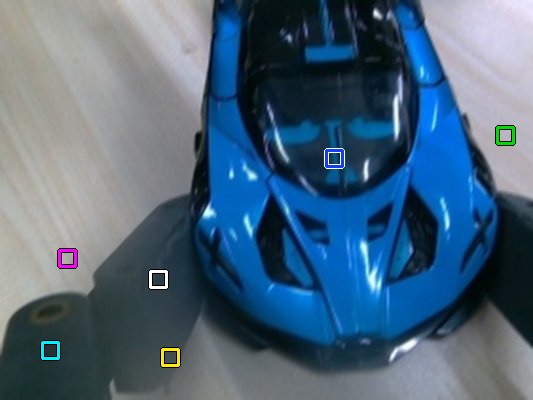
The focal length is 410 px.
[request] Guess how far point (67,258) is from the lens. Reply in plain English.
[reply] Roughly 11.4 cm from the viewpoint.
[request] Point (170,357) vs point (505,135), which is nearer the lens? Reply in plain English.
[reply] Point (170,357) is closer.
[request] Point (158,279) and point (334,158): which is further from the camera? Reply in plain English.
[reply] My answer is point (334,158).
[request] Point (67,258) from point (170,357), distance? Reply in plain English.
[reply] roughly 5.5 cm
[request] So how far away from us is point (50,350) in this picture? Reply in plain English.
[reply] 5.6 cm.
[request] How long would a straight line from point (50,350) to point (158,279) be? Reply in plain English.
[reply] About 1.7 cm apart.
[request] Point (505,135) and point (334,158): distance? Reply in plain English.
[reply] Just about 6.5 cm.
